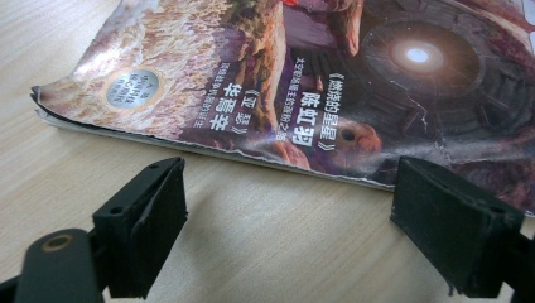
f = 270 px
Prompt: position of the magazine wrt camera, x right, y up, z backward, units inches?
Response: [0.9, 1.1, -4.7]

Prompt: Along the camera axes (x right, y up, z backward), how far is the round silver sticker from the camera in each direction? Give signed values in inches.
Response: [-2.4, 1.1, -4.8]

